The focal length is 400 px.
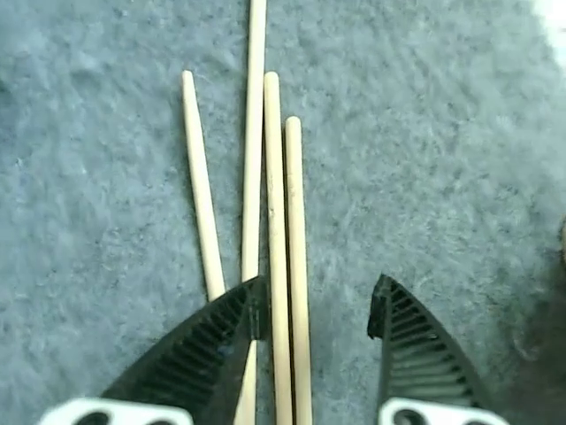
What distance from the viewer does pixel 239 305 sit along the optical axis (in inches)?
4.33

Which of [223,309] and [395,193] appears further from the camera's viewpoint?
[395,193]

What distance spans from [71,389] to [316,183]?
11.3 cm

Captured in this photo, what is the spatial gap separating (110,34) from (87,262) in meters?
0.084

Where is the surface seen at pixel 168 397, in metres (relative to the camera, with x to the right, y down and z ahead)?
(-0.025, 0.036, 0.079)

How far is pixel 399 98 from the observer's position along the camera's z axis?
0.497 feet

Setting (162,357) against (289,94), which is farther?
(289,94)

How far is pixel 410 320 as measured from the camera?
104 millimetres

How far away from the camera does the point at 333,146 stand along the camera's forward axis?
149mm

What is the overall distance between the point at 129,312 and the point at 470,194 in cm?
13.2

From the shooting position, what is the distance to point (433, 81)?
0.501ft

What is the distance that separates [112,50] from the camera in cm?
14.7

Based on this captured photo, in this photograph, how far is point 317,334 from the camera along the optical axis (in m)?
0.145

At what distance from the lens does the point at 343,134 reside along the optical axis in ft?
0.491

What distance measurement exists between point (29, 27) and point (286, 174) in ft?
0.358

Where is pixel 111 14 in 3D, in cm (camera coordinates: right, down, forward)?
(-6.7, -7.3, 14.8)

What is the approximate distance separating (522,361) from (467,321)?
2.5 cm

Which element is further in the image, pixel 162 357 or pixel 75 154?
pixel 75 154

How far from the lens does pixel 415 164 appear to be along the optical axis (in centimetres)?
15.0

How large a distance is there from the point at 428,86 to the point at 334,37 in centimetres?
4.0

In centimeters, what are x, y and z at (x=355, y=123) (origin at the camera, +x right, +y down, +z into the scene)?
(2.4, -3.4, 15.0)
